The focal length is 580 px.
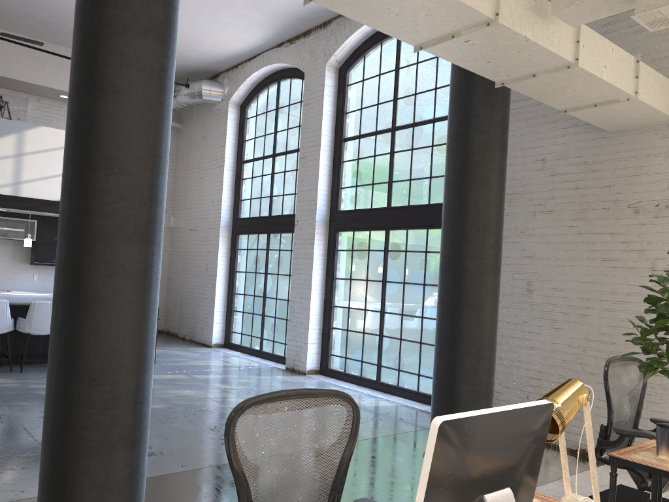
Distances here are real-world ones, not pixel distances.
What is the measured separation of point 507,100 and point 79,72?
136 inches

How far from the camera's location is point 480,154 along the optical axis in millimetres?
4842

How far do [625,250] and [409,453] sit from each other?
2653 millimetres

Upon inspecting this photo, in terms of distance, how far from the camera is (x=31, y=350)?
26.8 feet

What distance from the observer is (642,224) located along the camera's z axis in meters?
5.10

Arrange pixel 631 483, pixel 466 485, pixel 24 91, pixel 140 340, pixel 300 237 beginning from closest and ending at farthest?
pixel 466 485 → pixel 140 340 → pixel 631 483 → pixel 300 237 → pixel 24 91

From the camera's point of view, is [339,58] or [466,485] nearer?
[466,485]

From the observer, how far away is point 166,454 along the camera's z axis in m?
4.66

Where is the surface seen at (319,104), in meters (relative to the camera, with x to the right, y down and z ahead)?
(-0.24, -2.39, 8.91)

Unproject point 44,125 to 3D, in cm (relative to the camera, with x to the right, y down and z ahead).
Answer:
(-563, -262, 1125)

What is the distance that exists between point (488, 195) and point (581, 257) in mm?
1357

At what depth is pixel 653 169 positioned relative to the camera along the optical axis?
5058 mm

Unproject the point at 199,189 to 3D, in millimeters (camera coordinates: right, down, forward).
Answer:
(-2777, -1442, 11924)

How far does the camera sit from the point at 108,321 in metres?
2.87

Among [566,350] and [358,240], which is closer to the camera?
[566,350]

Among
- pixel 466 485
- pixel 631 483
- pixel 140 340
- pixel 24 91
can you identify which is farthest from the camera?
pixel 24 91

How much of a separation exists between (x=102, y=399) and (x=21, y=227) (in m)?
8.83

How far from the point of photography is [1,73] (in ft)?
32.9

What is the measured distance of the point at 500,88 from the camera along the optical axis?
192 inches

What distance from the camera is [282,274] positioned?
9.93 metres

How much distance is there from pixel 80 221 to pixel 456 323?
10.2 feet

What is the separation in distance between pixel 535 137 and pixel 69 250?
4745 mm
